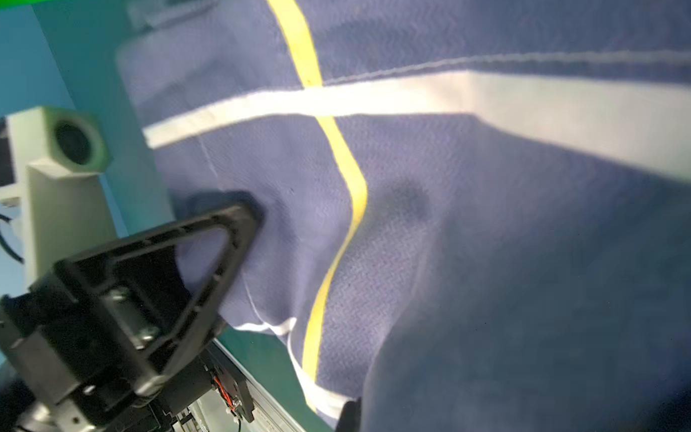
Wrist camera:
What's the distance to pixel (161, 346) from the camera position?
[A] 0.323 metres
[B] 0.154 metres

[B] 0.154 metres

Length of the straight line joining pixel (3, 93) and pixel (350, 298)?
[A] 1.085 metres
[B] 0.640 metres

[B] 0.640 metres

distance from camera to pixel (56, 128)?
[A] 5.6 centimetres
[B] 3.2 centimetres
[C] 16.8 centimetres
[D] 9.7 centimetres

[C] 16.8 centimetres

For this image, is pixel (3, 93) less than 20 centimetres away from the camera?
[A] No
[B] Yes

[A] No

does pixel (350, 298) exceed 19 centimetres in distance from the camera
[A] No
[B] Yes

[A] No

